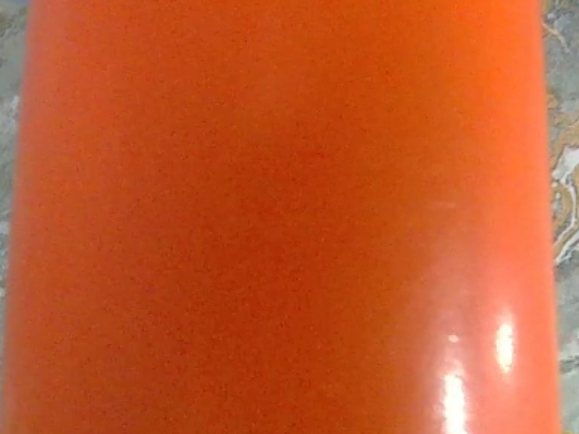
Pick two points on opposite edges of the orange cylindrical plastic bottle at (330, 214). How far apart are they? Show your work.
True size ≈ 5.0 cm
Opposite edges: (15, 214), (548, 214)
Size in the image = 548 - 15 = 533 px
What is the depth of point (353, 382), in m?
0.04
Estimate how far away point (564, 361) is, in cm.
10.9
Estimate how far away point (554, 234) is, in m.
0.11
